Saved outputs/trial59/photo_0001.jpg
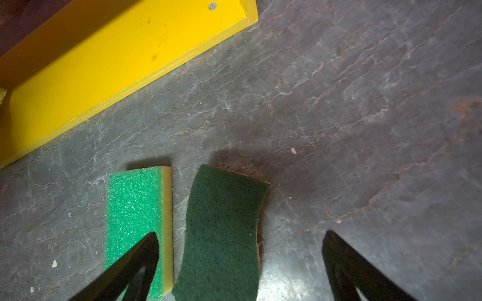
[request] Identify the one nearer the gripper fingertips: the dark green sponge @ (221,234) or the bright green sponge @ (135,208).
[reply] dark green sponge
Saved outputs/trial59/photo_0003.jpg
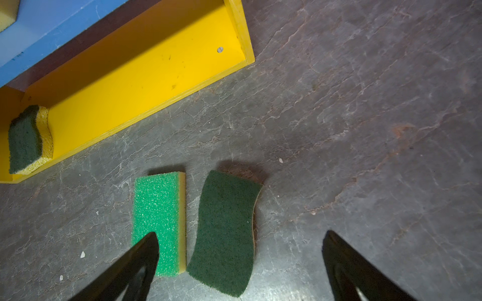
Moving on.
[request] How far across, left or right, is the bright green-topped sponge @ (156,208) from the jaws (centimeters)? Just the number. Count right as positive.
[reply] -10.2
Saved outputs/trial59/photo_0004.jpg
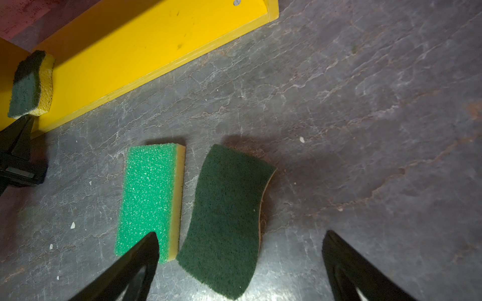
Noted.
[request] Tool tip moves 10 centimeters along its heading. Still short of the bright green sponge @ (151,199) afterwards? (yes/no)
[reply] no
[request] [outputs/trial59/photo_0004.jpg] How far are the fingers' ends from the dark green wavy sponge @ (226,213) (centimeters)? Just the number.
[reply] 5.6
